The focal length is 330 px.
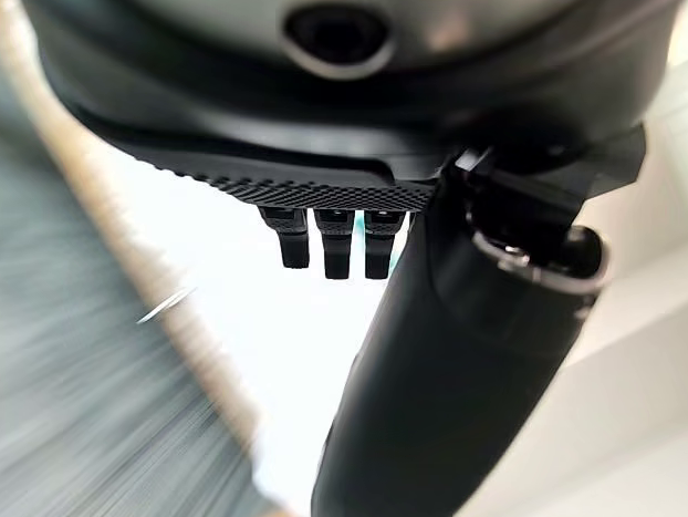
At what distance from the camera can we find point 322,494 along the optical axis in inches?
3.56

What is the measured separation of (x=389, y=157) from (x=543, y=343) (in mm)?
41

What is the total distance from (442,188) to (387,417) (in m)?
0.047

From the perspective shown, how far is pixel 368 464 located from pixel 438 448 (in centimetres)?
1.7

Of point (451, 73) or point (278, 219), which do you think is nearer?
point (451, 73)

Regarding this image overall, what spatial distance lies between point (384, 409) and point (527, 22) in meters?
0.065

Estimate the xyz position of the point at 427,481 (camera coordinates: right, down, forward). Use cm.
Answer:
(1.8, 4.8, 6.9)

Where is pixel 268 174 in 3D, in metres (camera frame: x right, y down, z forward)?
(-0.015, -0.017, 0.070)

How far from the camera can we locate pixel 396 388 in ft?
0.209

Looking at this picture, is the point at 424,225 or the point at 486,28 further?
the point at 424,225

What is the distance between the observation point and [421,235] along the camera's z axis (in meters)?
0.063

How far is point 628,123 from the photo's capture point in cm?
5.1

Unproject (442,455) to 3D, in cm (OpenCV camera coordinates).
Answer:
(2.0, 4.0, 6.5)

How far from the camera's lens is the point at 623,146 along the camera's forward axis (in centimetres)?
5.3

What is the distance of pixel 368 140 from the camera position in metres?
0.055

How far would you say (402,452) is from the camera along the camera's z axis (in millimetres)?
68

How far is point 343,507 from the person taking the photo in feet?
0.266

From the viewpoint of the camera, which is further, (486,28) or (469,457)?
(469,457)

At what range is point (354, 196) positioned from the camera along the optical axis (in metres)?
0.085

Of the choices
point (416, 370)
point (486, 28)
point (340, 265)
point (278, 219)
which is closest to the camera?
point (486, 28)

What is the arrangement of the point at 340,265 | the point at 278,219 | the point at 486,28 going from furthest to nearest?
the point at 340,265 > the point at 278,219 > the point at 486,28

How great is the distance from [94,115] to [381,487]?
0.089 m

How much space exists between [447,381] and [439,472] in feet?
0.079
